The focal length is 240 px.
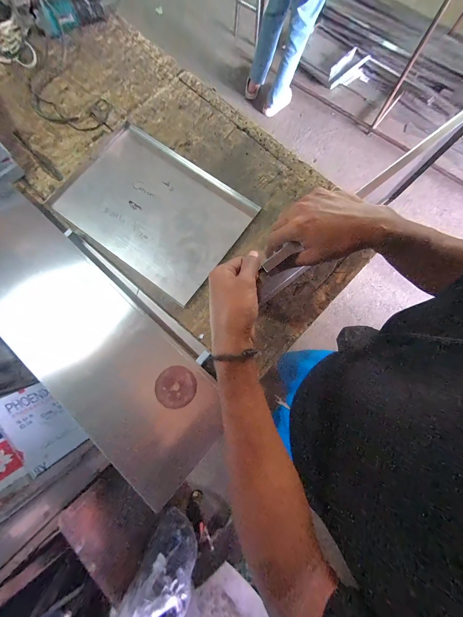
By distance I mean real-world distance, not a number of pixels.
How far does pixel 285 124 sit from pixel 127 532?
242.3 cm

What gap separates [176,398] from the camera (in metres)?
0.52

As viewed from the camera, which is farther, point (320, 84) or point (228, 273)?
point (320, 84)

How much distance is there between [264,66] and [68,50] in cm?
138.4

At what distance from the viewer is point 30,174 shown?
696 mm

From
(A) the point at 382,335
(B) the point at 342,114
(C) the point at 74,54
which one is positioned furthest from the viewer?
(B) the point at 342,114

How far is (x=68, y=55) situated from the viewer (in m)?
0.80

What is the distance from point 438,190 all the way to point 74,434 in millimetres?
2518

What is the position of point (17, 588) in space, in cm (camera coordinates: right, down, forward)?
(-65.0, 85.2, 72.1)

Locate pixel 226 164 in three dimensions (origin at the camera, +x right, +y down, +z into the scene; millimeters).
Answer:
(-15, -437, 719)

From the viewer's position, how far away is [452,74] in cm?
169.5

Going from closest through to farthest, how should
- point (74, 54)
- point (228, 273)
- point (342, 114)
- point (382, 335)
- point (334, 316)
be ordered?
point (228, 273) → point (382, 335) → point (74, 54) → point (334, 316) → point (342, 114)

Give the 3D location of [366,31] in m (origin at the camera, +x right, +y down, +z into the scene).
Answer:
(1.010, -2.083, 1.782)

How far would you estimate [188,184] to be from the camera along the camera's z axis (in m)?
0.69

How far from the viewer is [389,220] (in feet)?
0.93

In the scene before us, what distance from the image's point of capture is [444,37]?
1.67 m

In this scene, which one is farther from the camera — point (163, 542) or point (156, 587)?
point (163, 542)

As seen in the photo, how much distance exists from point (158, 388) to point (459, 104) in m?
2.66

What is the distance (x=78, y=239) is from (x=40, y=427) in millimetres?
955

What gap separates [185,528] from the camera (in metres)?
0.87

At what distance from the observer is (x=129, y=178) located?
0.69 metres

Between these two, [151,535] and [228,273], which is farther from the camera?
[151,535]

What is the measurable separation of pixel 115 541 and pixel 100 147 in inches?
47.50
